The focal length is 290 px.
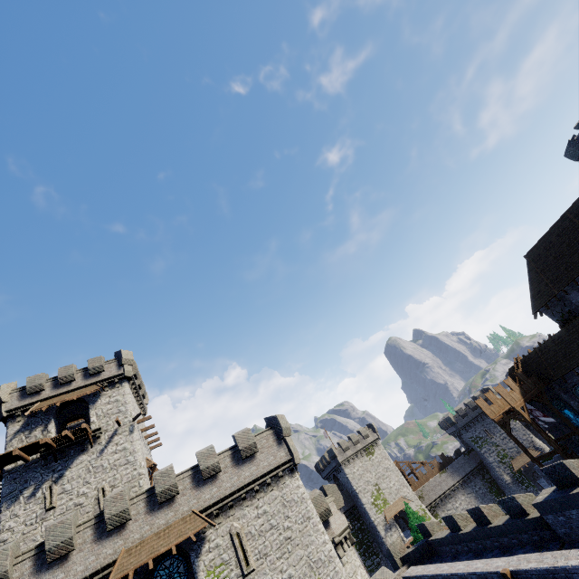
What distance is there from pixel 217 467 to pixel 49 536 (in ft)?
32.8

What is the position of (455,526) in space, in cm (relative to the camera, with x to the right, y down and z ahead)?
(1125, 1610, 1962)

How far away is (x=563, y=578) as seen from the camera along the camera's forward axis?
33.5ft

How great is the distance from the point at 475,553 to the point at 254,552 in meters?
14.0

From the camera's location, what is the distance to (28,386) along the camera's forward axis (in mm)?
27781

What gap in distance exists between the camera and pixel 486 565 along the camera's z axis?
1345 cm

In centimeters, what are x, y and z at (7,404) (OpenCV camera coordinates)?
(-2615, 1070, 2686)

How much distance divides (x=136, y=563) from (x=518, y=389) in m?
35.3

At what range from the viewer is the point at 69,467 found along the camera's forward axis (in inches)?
974

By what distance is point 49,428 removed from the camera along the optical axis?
26.3 meters

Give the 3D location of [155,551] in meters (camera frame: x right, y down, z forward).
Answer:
(-8.10, 15.79, 17.45)

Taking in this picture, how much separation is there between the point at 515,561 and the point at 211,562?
16679mm

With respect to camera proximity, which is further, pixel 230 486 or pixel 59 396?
pixel 59 396

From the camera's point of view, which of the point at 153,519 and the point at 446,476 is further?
the point at 446,476

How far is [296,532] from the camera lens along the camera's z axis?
2000 centimetres

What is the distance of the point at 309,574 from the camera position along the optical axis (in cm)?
1861

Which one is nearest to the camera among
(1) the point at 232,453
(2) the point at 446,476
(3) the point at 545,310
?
(1) the point at 232,453

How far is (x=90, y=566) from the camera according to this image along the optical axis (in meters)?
17.0

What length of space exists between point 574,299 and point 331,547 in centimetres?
3295

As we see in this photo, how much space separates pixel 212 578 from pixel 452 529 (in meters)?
16.2

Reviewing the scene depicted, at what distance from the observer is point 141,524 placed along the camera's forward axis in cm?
1866

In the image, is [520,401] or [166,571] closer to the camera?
[166,571]

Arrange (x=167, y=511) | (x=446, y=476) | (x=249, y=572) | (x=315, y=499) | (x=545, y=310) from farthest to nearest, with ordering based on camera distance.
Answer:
(x=446, y=476), (x=545, y=310), (x=315, y=499), (x=167, y=511), (x=249, y=572)
